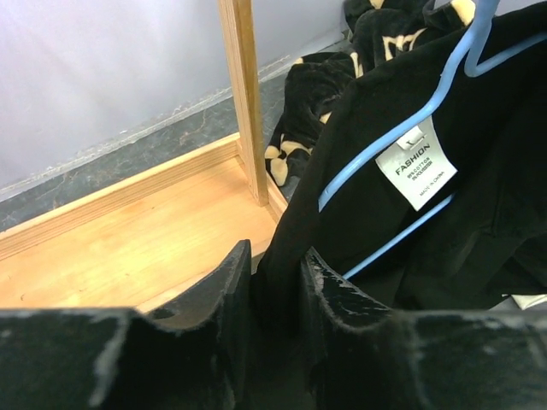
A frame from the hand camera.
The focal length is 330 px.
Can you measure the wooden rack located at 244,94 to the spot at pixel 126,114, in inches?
Roughly 14.9 in.

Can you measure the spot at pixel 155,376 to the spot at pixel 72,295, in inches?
Roughly 22.7 in.

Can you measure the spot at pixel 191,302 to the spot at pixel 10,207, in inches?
Roughly 28.0 in.

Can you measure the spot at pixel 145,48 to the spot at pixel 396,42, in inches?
Roughly 17.4 in.

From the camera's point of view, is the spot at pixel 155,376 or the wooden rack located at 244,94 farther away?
The wooden rack located at 244,94.

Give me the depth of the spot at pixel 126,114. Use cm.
Roughly 64.0 cm.

